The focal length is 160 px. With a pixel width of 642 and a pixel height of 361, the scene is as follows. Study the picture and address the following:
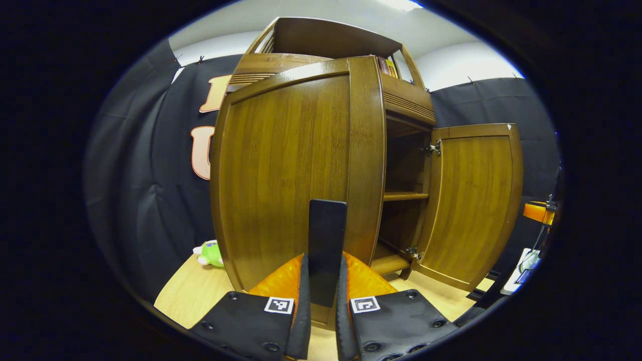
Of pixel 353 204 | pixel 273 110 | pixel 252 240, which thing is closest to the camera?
pixel 353 204

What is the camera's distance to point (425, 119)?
35.5 centimetres

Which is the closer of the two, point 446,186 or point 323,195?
point 323,195

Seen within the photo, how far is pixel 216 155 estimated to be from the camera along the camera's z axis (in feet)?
0.785

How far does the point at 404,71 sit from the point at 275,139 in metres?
1.829

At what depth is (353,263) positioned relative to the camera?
11.3cm

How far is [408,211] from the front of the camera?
1.589ft

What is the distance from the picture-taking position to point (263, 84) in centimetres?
19.4

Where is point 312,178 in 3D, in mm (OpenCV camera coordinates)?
(-9, -5, 172)

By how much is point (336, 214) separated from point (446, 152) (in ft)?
1.388

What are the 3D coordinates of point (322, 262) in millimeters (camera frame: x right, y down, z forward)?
(1, 75, 118)

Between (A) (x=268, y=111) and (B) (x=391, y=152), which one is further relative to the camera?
(B) (x=391, y=152)

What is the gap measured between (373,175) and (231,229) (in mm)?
250

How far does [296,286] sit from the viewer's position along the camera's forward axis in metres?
0.082

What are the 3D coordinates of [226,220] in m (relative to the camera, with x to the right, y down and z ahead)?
(-0.166, 0.077, 0.244)

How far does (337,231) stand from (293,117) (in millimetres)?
156

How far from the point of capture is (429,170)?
39.7 cm

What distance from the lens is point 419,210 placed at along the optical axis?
0.431 metres

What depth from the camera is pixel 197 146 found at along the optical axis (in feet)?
2.130

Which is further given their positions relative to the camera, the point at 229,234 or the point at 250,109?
the point at 229,234

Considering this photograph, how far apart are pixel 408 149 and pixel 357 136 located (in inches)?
17.29

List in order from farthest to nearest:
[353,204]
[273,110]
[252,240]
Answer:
[252,240]
[273,110]
[353,204]

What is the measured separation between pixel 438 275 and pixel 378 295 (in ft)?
1.528
